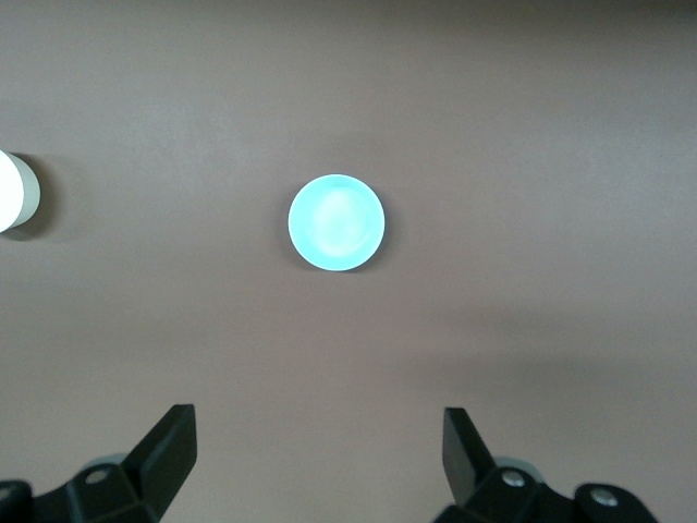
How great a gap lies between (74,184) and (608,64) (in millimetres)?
725

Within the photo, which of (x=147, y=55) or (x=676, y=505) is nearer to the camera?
(x=147, y=55)

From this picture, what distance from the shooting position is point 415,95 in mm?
548

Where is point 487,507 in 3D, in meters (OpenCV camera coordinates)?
(0.031, 0.055, 0.094)

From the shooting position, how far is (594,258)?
56.8cm

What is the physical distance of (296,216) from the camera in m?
0.55

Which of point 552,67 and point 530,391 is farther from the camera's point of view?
point 530,391

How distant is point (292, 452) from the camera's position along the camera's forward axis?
1.987 feet

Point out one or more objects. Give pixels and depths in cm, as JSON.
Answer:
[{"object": "blue bowl", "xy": [335, 223], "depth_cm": 56.3}]

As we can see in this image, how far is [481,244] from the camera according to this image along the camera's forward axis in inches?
22.47

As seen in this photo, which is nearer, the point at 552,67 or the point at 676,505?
the point at 552,67

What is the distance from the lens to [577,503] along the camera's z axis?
98 millimetres

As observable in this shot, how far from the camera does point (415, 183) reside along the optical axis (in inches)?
22.19

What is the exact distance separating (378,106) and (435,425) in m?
0.45

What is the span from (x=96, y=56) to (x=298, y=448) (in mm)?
602

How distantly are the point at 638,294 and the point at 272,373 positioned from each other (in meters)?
0.52

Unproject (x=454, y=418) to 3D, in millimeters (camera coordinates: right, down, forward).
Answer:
(34, 51, 136)

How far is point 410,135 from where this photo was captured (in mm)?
555
